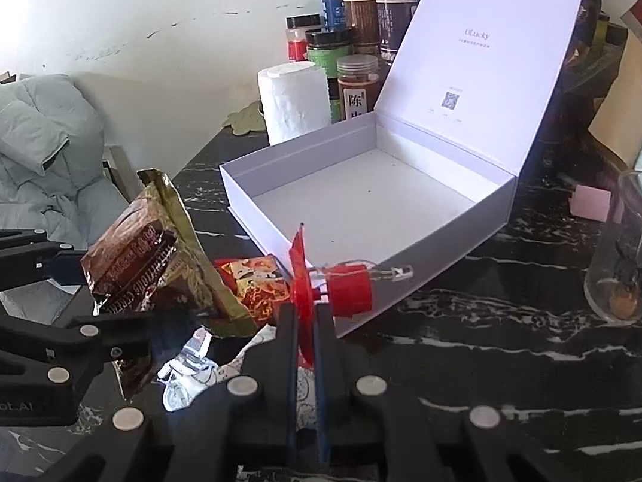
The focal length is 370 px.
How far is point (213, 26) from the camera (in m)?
0.66
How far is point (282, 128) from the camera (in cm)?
46.0
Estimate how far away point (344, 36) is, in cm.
50.0
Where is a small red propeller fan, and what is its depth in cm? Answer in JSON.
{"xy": [335, 282], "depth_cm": 13.4}
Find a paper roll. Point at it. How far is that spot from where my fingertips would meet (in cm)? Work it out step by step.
Where the fingertips would meet: pixel (304, 318), depth ≈ 12.9 cm
Paper roll: pixel (294, 102), depth ≈ 43.3 cm
Forward = object depth - fingertip depth = 43.3 - 12.9 = 30.4 cm
Right of the fingertips ≈ -1.0 cm
Down from the fingertips ≈ -17.6 cm
Straight-line distance = √(forward² + right² + down²) = √(30.4² + (-1.0)² + (-17.6)²) = 35.1 cm
